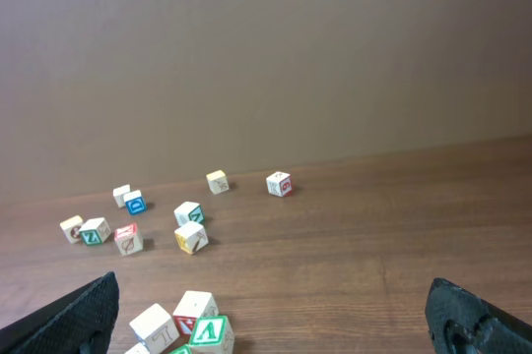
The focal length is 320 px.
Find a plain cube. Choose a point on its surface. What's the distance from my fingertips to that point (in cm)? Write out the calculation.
Where the fingertips would meet: at (272, 293), depth ≈ 9.5 cm
Plain cube: at (71, 225), depth ≈ 51.5 cm
Ahead = object depth - fingertip depth = 51.5 - 9.5 = 42.0 cm
Right of the fingertips ≈ -32.7 cm
Down from the fingertips ≈ 4.5 cm
Distance = sqrt(ahead^2 + right^2 + down^2) = sqrt(42.0^2 + (-32.7)^2 + 4.5^2) = 53.4 cm
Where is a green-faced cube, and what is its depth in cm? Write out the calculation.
Position in the image: (213, 334)
Edges: (192, 334), (232, 334)
Apparent size = 232 - 192 = 40 px
Actual size ≈ 3.6 cm
Distance from the camera = focal length * actual size / apparent size = 320 * 3.6 / 40 = 28.8 cm
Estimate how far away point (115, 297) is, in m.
0.094
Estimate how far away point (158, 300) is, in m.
0.366
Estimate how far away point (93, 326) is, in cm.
8.2
